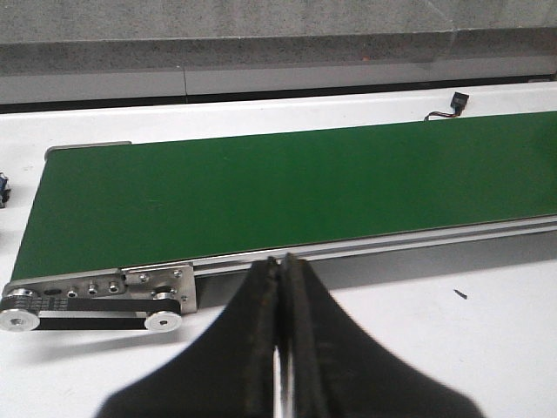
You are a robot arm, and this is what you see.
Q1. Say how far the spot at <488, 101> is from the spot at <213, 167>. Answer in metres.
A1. 0.459 metres

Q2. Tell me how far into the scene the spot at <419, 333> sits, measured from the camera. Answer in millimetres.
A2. 366 millimetres

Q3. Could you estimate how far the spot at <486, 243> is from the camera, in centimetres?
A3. 44.4 centimetres

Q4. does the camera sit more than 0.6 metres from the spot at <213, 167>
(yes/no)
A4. no

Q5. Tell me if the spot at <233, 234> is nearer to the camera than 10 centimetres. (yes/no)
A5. no

